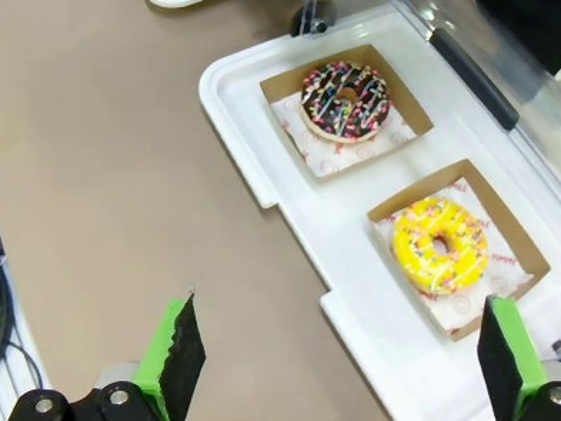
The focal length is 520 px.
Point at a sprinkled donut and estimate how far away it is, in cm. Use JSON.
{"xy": [346, 104], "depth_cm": 52.5}
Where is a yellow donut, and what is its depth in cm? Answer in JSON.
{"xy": [431, 220], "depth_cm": 46.7}
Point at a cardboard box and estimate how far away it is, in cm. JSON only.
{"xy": [526, 254], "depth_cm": 48.1}
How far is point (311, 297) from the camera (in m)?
0.459
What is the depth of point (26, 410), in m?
0.082
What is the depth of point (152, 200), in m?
0.487
